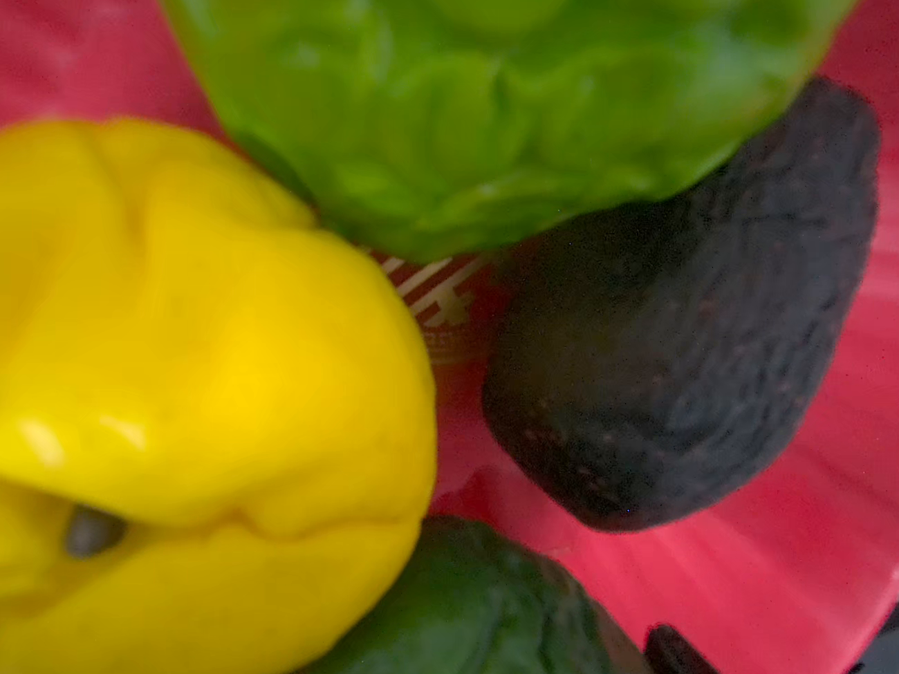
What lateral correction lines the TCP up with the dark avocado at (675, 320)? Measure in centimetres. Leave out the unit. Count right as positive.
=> 2.9
